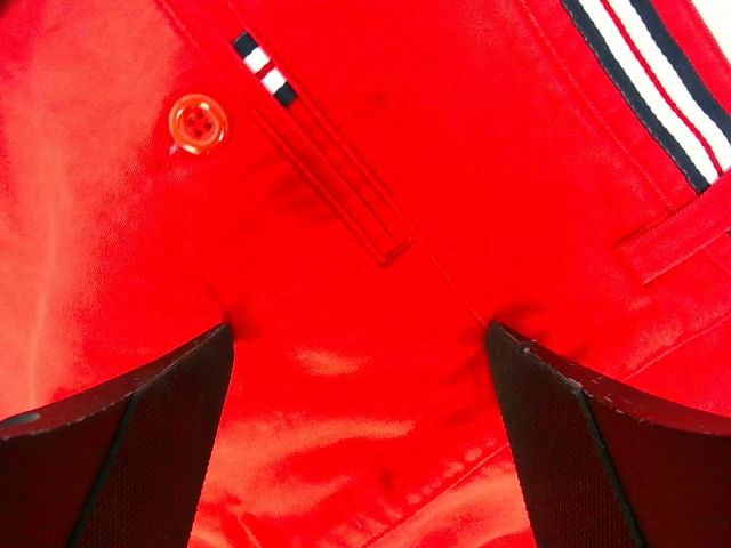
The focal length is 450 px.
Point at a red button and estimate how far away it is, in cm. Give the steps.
Pixel: (198, 125)
Edges: (176, 102), (218, 144)
Apparent span = √((218 - 176)² + (144 - 102)²) = 59 px
Actual span ≈ 1.6 cm
Distance from the camera = focal length · actual span / apparent span = 450 · 1.6 / 59 = 12.2 cm
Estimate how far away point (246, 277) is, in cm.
14.4
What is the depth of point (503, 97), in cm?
12.8
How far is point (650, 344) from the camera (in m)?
0.140
